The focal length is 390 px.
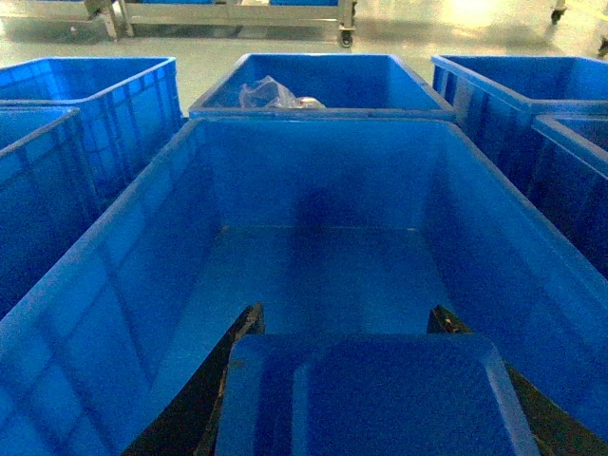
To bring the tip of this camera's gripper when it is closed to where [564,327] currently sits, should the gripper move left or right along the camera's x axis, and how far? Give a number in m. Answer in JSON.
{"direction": "right", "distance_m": 0.140}

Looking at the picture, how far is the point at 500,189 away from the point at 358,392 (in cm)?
29.9

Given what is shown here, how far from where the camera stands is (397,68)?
77.3cm

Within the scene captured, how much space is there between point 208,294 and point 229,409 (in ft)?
1.24

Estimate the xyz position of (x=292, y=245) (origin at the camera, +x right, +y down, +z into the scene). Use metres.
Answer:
(-0.028, 0.010, 0.502)

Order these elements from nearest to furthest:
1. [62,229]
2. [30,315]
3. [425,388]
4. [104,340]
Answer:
[425,388]
[30,315]
[104,340]
[62,229]

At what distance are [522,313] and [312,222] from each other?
30.9 centimetres

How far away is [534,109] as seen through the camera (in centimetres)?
47.8

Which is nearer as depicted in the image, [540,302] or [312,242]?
[540,302]

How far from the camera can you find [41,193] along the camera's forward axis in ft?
1.40

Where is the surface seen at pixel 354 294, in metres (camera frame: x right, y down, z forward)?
(0.046, 0.064, 0.432)

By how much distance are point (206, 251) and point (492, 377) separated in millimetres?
441

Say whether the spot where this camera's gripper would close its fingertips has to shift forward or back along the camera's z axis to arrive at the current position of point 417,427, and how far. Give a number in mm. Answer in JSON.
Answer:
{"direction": "back", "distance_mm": 43}

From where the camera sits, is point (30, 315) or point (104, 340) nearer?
point (30, 315)

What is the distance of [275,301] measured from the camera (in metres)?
0.42

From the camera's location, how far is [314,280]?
0.45 m

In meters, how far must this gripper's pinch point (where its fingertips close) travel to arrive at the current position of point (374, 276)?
0.36

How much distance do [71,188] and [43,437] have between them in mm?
374

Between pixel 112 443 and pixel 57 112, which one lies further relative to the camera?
pixel 57 112

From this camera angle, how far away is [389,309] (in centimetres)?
41.4

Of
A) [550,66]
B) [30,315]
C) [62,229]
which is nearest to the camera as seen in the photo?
[30,315]

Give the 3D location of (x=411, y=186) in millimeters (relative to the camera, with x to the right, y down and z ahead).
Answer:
(128, -67, 498)

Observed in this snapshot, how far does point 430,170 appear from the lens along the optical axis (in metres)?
0.47

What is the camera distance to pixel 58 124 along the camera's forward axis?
0.46 metres

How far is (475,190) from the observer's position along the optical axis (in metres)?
0.36

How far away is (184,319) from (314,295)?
14.1 centimetres

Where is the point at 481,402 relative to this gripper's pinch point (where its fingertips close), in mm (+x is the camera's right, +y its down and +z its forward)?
(21, 6, -33)
